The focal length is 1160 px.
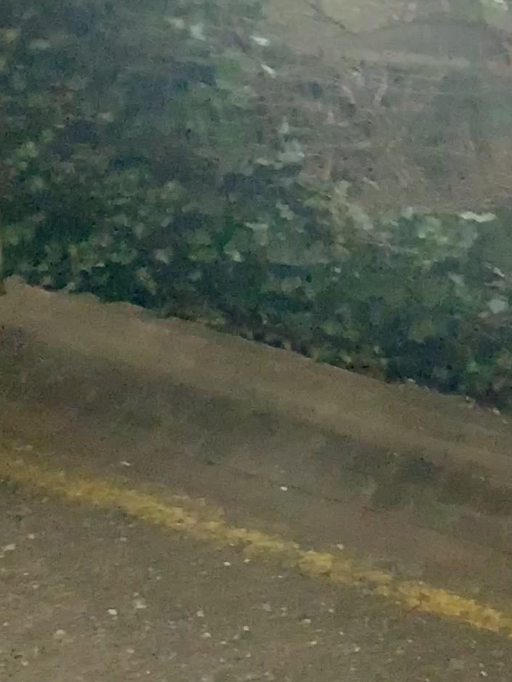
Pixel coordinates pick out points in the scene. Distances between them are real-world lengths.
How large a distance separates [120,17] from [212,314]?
827 mm

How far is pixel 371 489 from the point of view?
8.97ft

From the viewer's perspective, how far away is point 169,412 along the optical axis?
3.00 m

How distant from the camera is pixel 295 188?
303cm

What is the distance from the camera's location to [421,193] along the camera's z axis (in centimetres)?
289

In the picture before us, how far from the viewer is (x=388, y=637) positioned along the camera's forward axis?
2.27 m

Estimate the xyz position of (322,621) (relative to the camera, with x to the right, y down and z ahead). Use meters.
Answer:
(0.13, 0.55, 2.30)

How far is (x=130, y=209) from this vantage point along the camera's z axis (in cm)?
314

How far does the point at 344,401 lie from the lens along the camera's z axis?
302 cm

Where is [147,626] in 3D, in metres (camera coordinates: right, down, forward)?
(-0.20, 0.54, 2.24)

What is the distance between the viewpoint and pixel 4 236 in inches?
136

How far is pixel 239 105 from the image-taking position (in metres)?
2.94

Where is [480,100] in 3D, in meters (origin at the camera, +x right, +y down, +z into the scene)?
(0.51, -0.54, 2.59)
